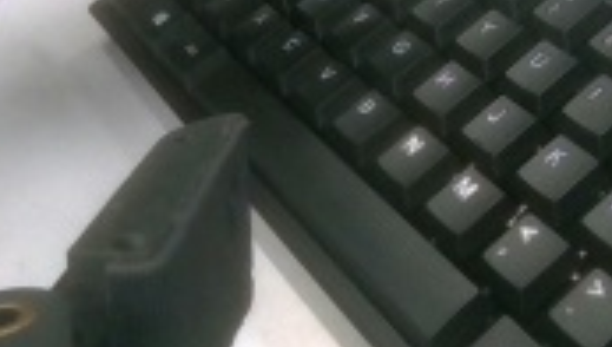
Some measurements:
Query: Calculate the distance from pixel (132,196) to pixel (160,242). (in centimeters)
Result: 1.1
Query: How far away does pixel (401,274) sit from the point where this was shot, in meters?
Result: 0.163
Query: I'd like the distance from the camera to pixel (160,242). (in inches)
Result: 2.9
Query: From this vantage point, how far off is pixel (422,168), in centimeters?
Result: 17.7
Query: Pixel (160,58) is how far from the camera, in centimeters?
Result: 24.6
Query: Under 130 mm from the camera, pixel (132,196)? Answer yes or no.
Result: Yes
